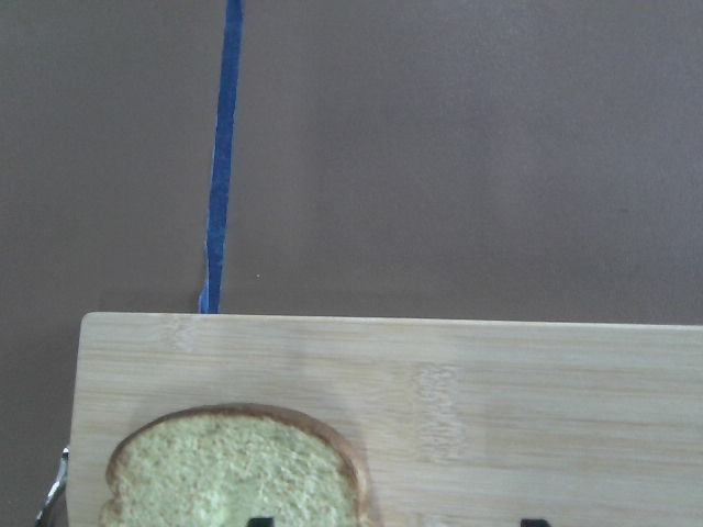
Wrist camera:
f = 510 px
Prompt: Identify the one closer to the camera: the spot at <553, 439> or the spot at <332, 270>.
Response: the spot at <553, 439>

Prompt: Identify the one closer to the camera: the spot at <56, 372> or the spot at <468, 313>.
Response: the spot at <468, 313>

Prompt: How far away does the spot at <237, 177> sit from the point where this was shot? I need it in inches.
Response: 9.8 inches

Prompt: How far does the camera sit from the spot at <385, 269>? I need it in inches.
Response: 9.0 inches

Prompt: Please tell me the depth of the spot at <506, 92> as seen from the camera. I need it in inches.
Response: 9.1 inches

